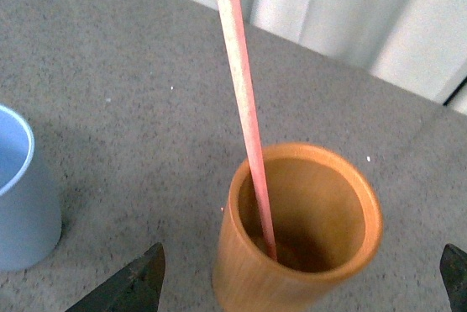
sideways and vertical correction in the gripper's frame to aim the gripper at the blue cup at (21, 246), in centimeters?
The gripper should go 15.9 cm to the left and 6.7 cm down.
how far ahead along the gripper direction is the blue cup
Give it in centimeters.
Something like 7.7 cm.
